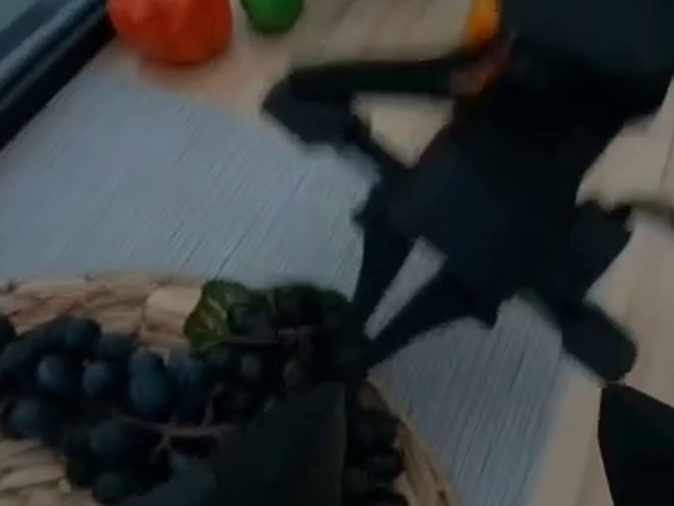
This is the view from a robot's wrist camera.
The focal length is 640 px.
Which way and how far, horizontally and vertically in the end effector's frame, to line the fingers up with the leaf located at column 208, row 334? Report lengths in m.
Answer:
0.106 m to the left, then 0.052 m down.
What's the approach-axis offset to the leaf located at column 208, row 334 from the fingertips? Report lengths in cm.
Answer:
16.4 cm.
